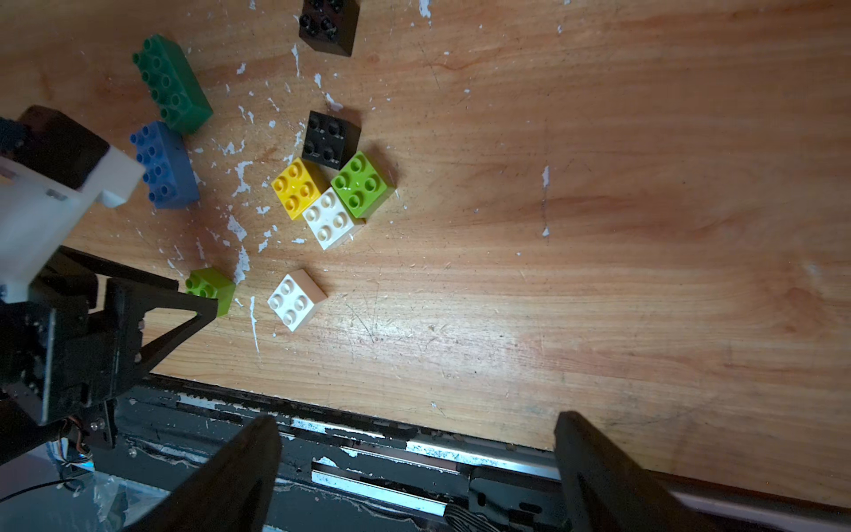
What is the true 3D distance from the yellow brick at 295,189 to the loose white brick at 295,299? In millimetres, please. Roughly 82 millimetres.
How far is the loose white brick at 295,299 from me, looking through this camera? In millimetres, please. Maybe 242 millimetres.
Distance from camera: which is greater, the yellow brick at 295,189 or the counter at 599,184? The yellow brick is deeper.
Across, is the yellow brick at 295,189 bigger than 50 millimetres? No
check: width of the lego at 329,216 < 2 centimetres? No
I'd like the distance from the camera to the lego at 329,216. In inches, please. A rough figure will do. About 9 inches from the camera.
